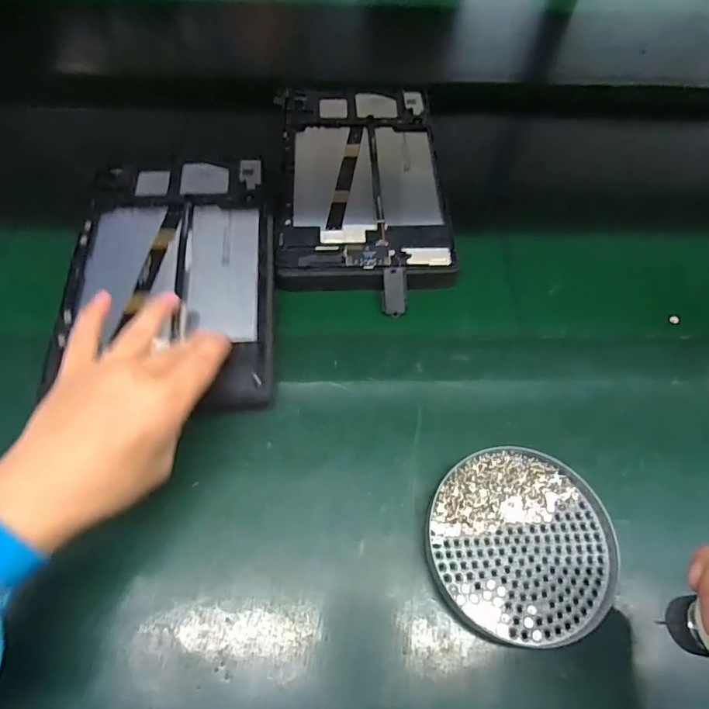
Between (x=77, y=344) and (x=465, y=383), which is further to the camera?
(x=465, y=383)

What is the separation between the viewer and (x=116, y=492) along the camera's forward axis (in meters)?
0.25

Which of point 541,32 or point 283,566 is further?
point 541,32

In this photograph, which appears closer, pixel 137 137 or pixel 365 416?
pixel 365 416

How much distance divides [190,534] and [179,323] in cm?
14.6

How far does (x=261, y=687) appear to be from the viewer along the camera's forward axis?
0.888ft

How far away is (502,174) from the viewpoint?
1.02 meters

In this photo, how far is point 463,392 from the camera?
365 millimetres

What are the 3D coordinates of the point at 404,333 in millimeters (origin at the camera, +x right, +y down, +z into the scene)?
(41, -17, 391)

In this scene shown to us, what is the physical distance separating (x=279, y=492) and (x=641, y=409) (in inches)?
10.82

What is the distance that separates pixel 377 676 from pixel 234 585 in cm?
9.8

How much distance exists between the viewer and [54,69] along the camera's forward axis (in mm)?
817

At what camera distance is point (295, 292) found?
389 millimetres

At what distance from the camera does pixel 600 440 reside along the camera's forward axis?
0.35 m

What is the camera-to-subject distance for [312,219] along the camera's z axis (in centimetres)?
42.4

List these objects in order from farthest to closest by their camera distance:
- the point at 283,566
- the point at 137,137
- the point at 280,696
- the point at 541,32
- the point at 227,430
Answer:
the point at 137,137
the point at 541,32
the point at 227,430
the point at 283,566
the point at 280,696

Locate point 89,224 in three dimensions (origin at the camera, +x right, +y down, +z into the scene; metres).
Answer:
(-0.215, -0.105, 0.392)

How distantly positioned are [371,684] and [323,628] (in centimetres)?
3.9

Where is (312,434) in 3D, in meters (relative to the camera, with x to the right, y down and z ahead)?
(-0.030, 0.057, 0.343)

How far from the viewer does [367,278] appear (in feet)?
1.30

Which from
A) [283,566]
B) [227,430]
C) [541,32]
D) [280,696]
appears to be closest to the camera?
[280,696]

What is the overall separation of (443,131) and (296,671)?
1045 mm

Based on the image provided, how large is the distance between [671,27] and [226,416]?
872 mm
